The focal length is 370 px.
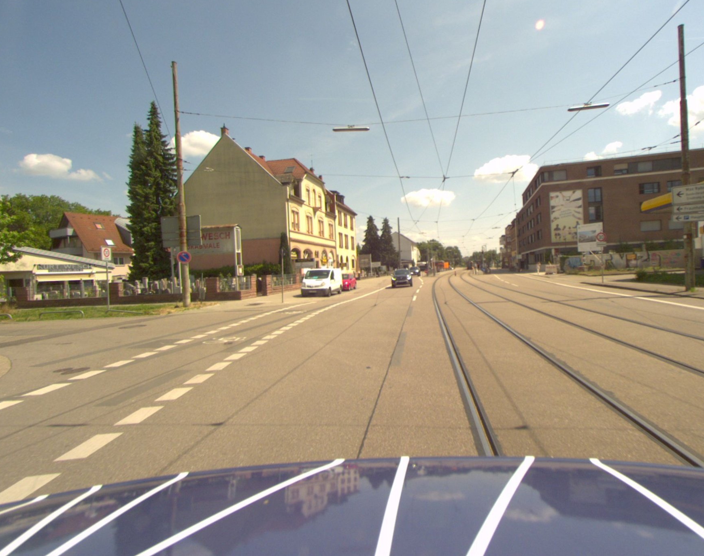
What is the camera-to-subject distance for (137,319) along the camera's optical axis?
55.1 feet

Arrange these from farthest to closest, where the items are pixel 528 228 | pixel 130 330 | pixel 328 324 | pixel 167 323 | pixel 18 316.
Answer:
pixel 528 228
pixel 18 316
pixel 167 323
pixel 130 330
pixel 328 324

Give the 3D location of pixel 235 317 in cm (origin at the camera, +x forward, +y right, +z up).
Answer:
(1536, -442, -154)

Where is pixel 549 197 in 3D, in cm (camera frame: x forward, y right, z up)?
(5632, 3260, 1323)

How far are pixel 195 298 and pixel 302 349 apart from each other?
17.4m

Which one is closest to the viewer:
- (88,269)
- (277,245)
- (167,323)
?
(167,323)

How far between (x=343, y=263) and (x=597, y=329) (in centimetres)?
4154

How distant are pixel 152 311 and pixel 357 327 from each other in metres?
12.6

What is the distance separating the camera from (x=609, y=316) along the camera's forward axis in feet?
31.9

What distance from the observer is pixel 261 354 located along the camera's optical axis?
26.5 feet

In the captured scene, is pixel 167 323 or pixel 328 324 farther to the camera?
pixel 167 323

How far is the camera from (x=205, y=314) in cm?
1736

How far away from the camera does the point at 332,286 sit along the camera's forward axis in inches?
1017

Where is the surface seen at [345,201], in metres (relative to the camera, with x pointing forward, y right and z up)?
(59.65, -0.64, 12.33)

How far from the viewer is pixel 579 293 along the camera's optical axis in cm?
1737

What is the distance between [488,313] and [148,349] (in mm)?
9814

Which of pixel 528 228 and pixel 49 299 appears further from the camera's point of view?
pixel 528 228

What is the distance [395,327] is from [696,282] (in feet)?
54.9

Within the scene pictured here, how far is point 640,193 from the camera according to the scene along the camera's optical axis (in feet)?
167

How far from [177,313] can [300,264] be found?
68.1ft

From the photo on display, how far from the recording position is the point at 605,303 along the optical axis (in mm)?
12701

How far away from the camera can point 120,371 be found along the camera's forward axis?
748 cm
